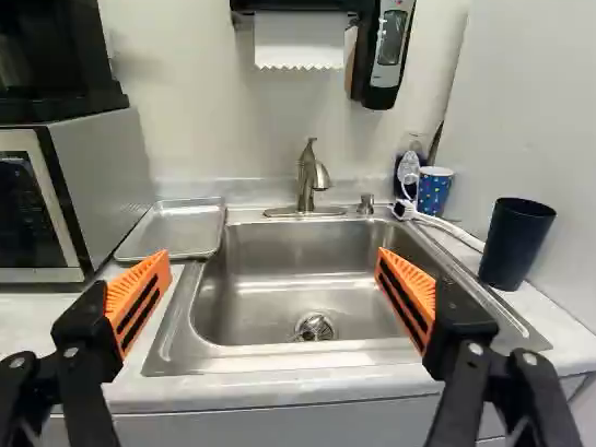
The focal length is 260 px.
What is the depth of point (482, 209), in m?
0.643
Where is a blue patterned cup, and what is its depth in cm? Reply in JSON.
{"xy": [436, 190], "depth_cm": 73.9}
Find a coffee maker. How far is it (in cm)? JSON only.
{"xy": [13, 22], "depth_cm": 45.8}
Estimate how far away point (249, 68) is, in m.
0.751
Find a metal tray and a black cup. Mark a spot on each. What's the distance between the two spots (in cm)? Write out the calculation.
Metal tray: at (175, 230), depth ≈ 71.8 cm
Black cup: at (515, 244), depth ≈ 46.8 cm
Gap in the image plane ≈ 71.0 cm
Depth gap = 71.8 - 46.8 = 25.0 cm
Straight-line distance = sqrt(gap in the image plane^2 + depth gap^2) = sqrt(71.0^2 + 25.0^2) = 75.3 cm
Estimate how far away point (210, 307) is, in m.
0.552
